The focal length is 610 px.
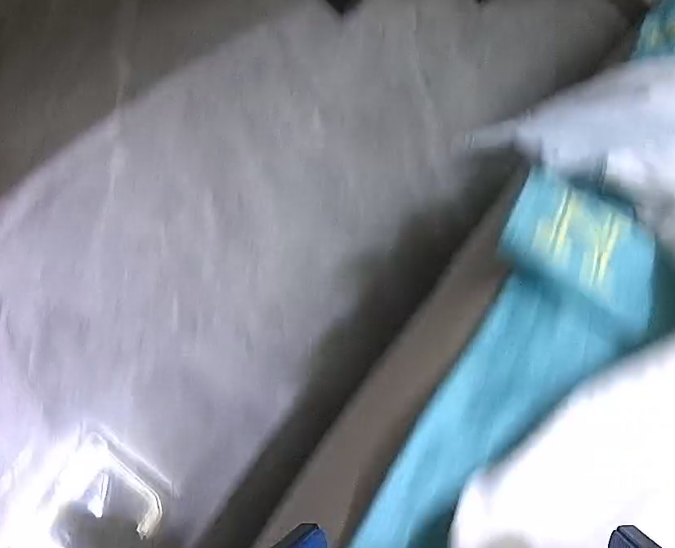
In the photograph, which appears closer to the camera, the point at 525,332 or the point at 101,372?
the point at 525,332

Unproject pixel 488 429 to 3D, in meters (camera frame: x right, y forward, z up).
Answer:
(0.061, 0.236, -0.063)

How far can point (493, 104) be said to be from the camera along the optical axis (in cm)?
90.7

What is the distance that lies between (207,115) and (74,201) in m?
0.188

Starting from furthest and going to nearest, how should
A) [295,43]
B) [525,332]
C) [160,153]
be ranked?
1. [295,43]
2. [160,153]
3. [525,332]

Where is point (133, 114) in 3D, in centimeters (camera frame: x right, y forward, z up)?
(-23.8, 66.2, 18.8)

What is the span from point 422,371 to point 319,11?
0.708 m

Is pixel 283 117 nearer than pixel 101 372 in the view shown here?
No

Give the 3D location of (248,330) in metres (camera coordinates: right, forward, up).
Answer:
(-0.092, 0.627, -0.056)

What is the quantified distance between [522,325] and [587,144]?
0.529 ft

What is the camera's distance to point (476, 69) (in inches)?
36.35

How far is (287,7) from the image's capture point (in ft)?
2.674

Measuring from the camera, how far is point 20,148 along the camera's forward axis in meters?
0.594

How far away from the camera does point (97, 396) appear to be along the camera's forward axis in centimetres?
54.2

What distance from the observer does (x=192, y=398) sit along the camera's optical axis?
0.579m

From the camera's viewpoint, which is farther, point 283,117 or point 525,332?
point 283,117

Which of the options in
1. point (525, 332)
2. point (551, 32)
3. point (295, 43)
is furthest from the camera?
point (551, 32)

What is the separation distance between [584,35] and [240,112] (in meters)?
0.777

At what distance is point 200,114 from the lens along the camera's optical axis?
69.6cm

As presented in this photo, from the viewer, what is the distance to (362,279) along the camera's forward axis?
701mm

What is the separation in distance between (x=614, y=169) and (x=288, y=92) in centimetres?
50.9

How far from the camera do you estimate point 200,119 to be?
695mm

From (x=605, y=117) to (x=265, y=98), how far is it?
45.6 centimetres
